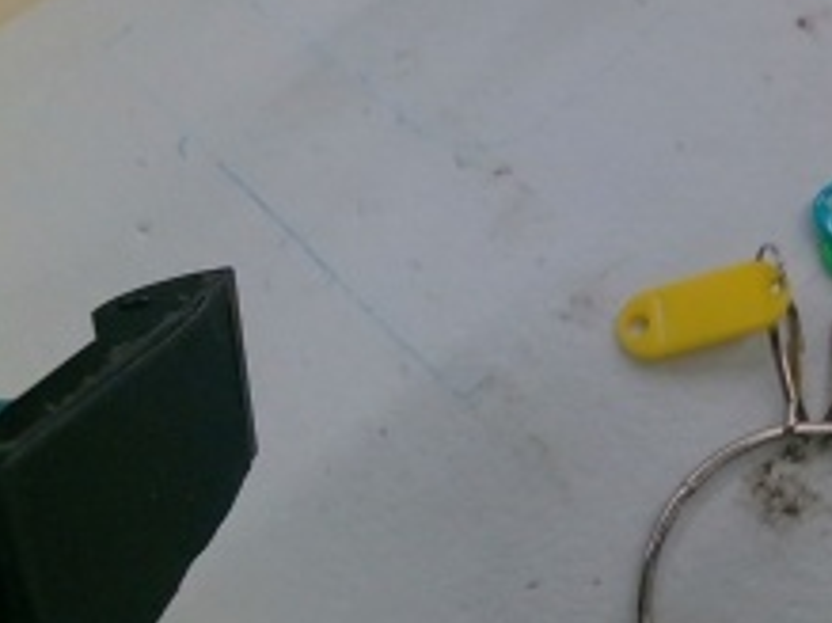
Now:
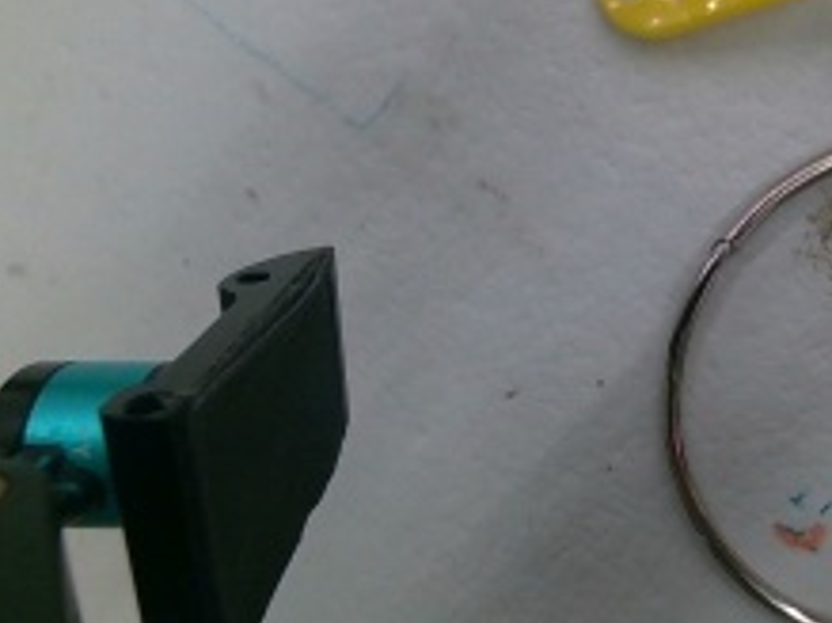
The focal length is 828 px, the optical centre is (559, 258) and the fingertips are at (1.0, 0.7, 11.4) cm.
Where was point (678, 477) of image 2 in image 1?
out of view
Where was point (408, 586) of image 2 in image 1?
out of view
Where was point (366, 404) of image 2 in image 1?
[427, 582]
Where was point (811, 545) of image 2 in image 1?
out of view
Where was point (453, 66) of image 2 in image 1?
[525, 366]
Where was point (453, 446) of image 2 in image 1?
[486, 622]
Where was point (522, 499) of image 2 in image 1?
out of view
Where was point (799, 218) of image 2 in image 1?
[737, 477]
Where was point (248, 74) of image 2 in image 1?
[399, 359]
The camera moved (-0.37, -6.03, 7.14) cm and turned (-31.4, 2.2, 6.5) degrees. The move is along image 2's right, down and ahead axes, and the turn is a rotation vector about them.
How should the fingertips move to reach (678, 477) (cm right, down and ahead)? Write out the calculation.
Same point in image 1: out of view, so can't triangulate
Depth by eye: about 14.2 cm
Right of the camera = (x - centre x) * depth / focal length = (678 - 559) * 14.2 / 828 = 2.0 cm
Down from the camera = (y - centre y) * depth / focal length = (477 - 258) * 14.2 / 828 = 3.8 cm
Offset = (right, down, depth) - fingertips = (2.0, 3.8, 14.2) - (1.0, 0.7, 11.4) = (1.0, 3.1, 2.8) cm
Would the fingertips close on that exact spot? no
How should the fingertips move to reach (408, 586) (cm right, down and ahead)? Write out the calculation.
Same point in image 1: out of view, so can't triangulate
Depth by eye: about 14.9 cm
Right of the camera = (x - centre x) * depth / focal length = (408 - 559) * 14.9 / 828 = -2.7 cm
Down from the camera = (y - centre y) * depth / focal length = (586 - 258) * 14.9 / 828 = 5.9 cm
Offset = (right, down, depth) - fingertips = (-2.7, 5.9, 14.9) - (1.0, 0.7, 11.4) = (-3.7, 5.2, 3.5) cm
Would the fingertips close on that exact spot? no
